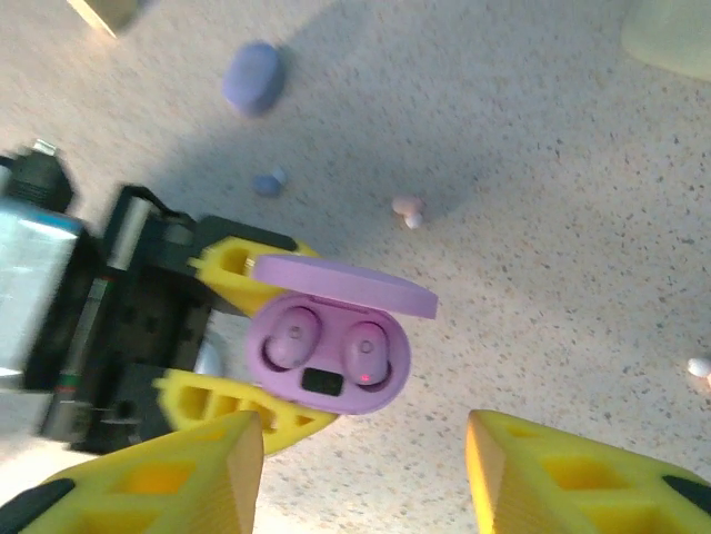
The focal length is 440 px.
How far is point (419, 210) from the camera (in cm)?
31.3
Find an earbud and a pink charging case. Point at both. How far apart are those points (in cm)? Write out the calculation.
Earbud: at (367, 339), depth ~ 14.9 cm
Pink charging case: at (347, 295), depth ~ 12.0 cm
Offset across the image ~ 1.8 cm
Depth offset = 14.9 - 12.0 = 2.9 cm
Total distance = sqrt(offset across the image**2 + depth offset**2) = sqrt(1.8**2 + 2.9**2) = 3.4 cm
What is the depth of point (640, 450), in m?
0.26
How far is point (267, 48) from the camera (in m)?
0.35
